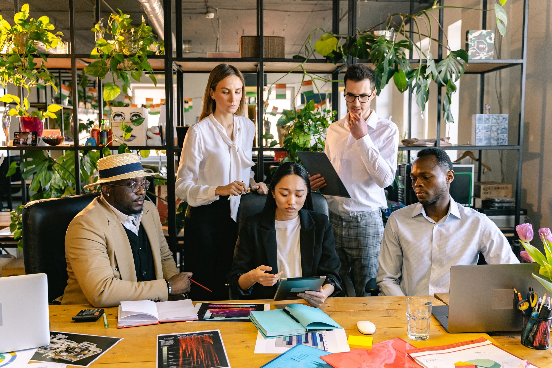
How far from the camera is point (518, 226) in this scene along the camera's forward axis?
126 centimetres

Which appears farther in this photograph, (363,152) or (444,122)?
(444,122)

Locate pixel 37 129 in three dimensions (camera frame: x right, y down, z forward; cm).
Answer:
(-160, -37, 289)

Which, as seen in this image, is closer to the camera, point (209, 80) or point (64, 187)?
point (209, 80)

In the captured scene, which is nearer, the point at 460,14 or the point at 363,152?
the point at 363,152

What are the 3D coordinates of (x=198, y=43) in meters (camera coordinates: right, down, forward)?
(-1.67, -3.03, 9.25)

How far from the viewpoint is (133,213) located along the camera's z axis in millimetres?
1864

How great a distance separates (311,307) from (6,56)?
2.57 metres

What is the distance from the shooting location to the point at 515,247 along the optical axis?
3.26 metres

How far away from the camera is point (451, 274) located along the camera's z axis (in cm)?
128

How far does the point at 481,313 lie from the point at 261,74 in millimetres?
2033

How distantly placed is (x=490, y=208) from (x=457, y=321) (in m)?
2.33

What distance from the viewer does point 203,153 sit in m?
2.34

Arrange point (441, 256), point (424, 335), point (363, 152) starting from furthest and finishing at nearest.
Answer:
point (363, 152)
point (441, 256)
point (424, 335)

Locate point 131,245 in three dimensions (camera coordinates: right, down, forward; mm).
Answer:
(-638, 271, 1896)

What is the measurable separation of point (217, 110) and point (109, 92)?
3.22 feet

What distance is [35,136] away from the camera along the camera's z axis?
113 inches

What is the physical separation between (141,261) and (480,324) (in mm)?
1383

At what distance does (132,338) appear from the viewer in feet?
4.28

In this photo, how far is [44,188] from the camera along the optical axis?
293cm

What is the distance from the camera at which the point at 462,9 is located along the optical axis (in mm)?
4793

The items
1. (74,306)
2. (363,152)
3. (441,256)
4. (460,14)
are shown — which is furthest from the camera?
(460,14)

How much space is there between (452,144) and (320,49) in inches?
52.2
